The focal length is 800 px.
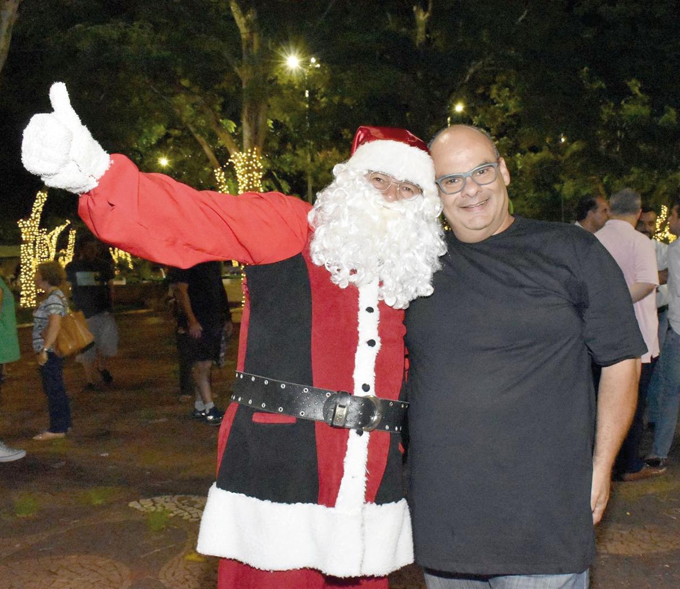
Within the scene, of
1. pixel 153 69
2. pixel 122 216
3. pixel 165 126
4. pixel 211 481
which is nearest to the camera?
pixel 122 216

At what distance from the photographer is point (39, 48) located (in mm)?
20844

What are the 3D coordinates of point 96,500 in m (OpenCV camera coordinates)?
(-1.75, 1.48, 5.73)

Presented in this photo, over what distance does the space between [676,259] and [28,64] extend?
72.2 ft

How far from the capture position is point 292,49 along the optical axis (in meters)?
18.3

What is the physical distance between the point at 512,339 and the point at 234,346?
1212 cm

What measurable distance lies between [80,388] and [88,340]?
8.66ft

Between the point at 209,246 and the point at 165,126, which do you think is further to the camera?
the point at 165,126

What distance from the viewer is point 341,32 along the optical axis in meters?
18.8

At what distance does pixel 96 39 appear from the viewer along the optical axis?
17703 mm

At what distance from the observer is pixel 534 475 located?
2.57 m

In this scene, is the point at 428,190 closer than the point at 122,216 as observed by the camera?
No

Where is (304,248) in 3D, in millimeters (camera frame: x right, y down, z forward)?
(-124, -161, 2803)

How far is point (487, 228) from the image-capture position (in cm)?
281

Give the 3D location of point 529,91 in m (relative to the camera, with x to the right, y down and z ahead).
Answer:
(5.03, -5.38, 21.25)

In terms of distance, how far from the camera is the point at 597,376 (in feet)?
18.7

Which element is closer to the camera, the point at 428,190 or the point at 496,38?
the point at 428,190

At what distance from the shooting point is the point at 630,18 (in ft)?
68.1

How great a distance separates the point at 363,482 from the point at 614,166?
22298 millimetres

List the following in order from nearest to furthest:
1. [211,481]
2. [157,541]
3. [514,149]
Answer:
[157,541]
[211,481]
[514,149]

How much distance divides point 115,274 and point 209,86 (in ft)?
38.8

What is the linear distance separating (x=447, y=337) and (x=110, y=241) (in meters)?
1.13

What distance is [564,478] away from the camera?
102 inches
